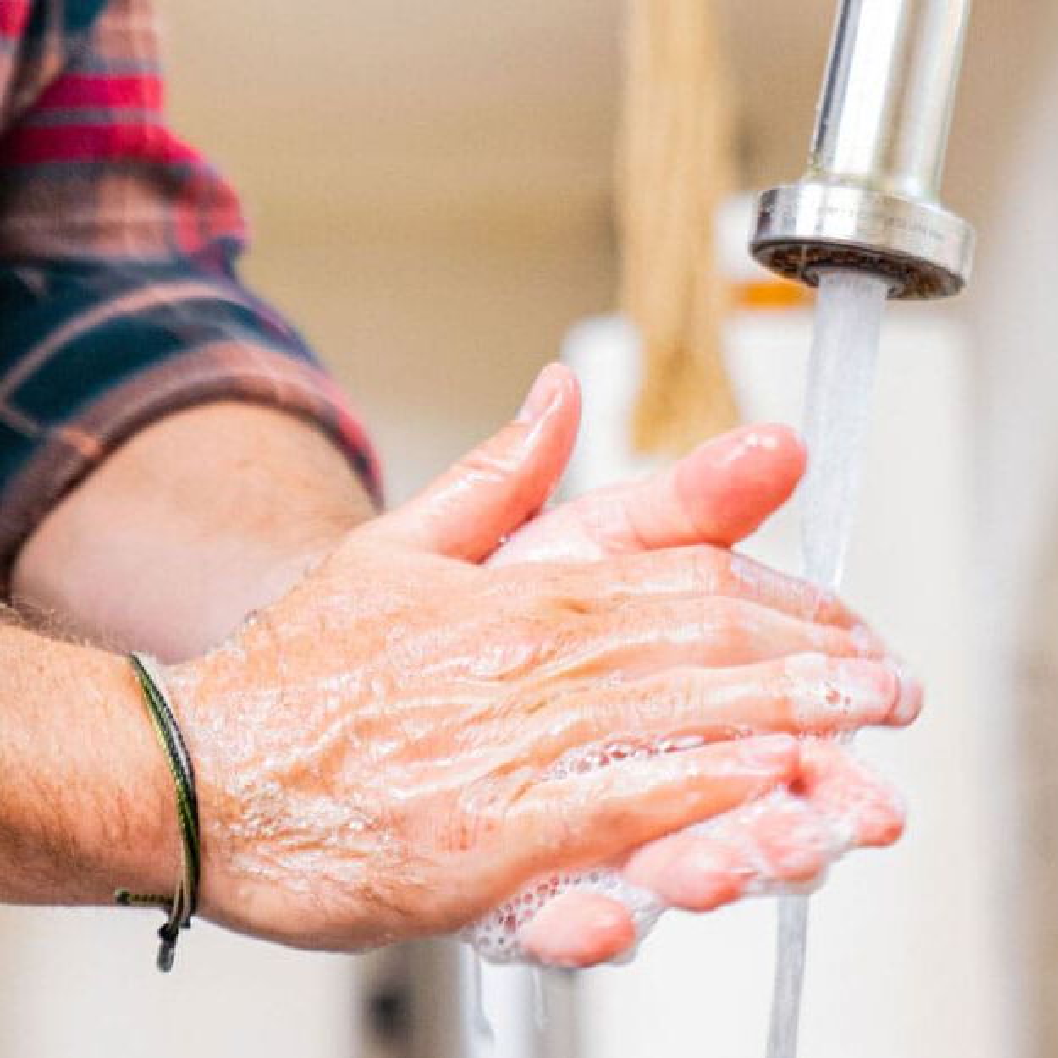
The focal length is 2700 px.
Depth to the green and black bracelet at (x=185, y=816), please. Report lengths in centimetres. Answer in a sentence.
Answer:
The distance between the lens and the green and black bracelet at (x=185, y=816) is 71.7 cm.
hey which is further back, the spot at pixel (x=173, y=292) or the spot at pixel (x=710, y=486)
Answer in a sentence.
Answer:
As for the spot at pixel (x=173, y=292) and the spot at pixel (x=710, y=486), the farther away is the spot at pixel (x=173, y=292).
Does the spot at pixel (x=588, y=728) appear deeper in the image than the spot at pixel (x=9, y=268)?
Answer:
no
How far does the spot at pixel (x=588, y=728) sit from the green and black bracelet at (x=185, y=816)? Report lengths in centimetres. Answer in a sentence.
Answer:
distance from the green and black bracelet at (x=185, y=816) to the spot at pixel (x=588, y=728) is roughly 11.1 cm
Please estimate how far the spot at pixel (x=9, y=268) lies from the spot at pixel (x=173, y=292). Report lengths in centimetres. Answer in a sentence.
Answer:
The distance separating the spot at pixel (x=9, y=268) and the spot at pixel (x=173, y=292) is roughly 6.1 cm.
